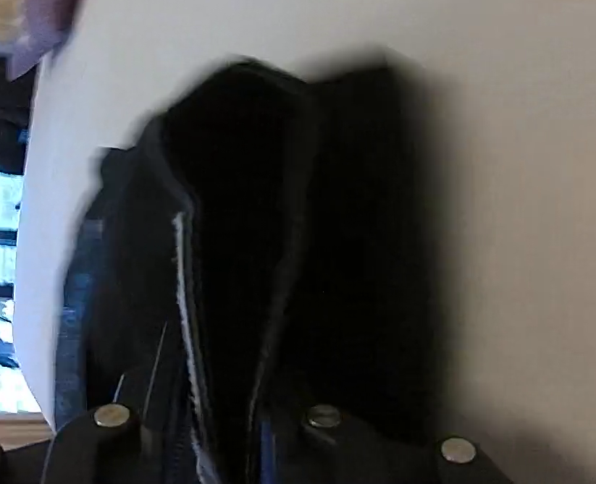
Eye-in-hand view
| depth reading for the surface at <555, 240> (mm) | 92 |
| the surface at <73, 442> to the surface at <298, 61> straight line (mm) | 157 |
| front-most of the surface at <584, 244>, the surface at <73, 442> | surface at <73, 442> |
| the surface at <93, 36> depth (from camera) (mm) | 516 |
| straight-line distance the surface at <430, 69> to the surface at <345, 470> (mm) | 108 |
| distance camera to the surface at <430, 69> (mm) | 122 |
